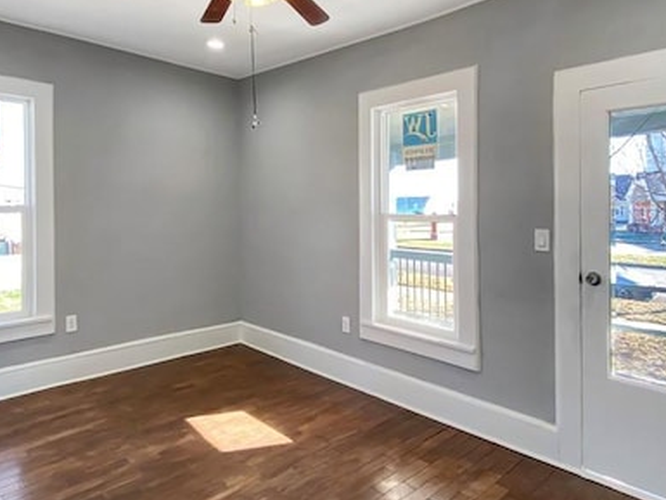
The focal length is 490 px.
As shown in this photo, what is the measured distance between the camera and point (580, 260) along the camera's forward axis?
256cm

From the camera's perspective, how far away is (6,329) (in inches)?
133

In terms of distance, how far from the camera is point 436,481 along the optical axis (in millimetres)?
2535

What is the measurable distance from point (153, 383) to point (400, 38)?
10.2 ft

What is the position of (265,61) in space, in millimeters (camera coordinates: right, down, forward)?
(-590, -1630, 4128)

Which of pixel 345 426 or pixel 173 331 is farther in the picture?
pixel 173 331

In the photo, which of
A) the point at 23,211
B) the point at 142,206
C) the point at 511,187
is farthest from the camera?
the point at 142,206

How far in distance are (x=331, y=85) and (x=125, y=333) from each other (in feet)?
8.61

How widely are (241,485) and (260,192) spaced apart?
2677mm

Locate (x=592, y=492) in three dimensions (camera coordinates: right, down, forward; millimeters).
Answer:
(1245, 1162, 2475)

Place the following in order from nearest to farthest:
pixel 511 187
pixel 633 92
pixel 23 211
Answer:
pixel 633 92, pixel 511 187, pixel 23 211

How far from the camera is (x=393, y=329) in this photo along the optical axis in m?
3.50

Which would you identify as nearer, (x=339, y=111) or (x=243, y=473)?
(x=243, y=473)

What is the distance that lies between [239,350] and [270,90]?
240 centimetres

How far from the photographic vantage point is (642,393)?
241 cm

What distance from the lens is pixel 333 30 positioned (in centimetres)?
341

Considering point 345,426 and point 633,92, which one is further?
point 345,426

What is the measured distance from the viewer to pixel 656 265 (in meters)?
2.35

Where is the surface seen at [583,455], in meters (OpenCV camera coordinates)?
(1.28, 1.05, 2.61)

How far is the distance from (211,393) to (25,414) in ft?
3.93

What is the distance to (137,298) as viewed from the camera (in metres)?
4.09

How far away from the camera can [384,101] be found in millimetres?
3434

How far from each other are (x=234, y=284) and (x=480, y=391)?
2.58m
